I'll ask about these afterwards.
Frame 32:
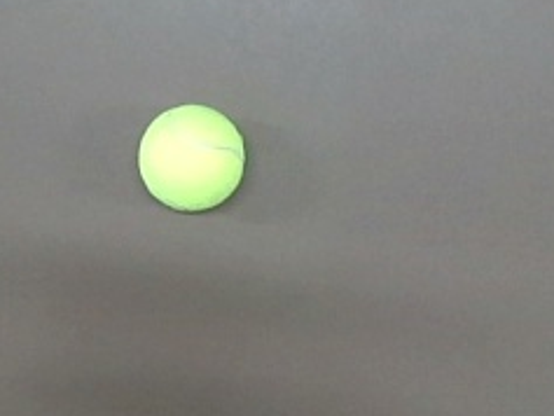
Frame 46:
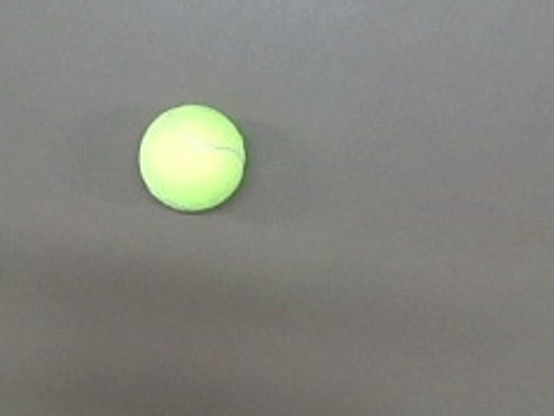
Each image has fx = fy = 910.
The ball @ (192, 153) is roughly 7 cm across.
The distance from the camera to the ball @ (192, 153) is 54 cm.
